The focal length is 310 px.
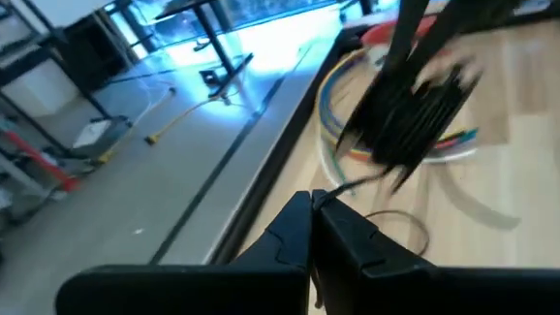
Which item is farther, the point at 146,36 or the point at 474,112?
the point at 146,36

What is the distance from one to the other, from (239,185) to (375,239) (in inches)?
70.28

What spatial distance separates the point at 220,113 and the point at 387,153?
2.552 meters

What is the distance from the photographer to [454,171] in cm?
34.8

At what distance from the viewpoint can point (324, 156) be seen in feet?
1.456

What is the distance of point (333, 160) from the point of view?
0.432 metres

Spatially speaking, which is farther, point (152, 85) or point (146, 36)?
point (146, 36)

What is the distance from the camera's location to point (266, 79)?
2.757 m

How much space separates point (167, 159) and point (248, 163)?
783 millimetres

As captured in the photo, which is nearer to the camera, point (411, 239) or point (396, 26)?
point (396, 26)

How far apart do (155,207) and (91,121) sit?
6.047 ft

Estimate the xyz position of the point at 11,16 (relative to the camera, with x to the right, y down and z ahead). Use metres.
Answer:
(-2.153, -1.125, 2.451)

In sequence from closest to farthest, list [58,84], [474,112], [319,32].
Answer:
[474,112] < [319,32] < [58,84]

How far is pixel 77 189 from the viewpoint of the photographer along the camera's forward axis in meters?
2.552

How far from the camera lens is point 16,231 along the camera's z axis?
240.8 centimetres

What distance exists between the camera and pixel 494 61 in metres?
0.458

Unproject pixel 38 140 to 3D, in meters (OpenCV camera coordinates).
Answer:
(-2.317, -0.167, 2.943)

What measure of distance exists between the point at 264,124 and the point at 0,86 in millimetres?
2016

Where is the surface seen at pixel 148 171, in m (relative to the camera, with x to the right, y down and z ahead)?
(-0.987, 0.102, 2.337)

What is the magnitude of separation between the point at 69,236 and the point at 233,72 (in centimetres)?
194.8

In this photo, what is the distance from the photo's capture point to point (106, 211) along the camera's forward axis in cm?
214.4

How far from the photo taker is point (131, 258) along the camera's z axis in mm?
1693

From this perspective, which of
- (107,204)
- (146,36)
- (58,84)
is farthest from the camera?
(146,36)
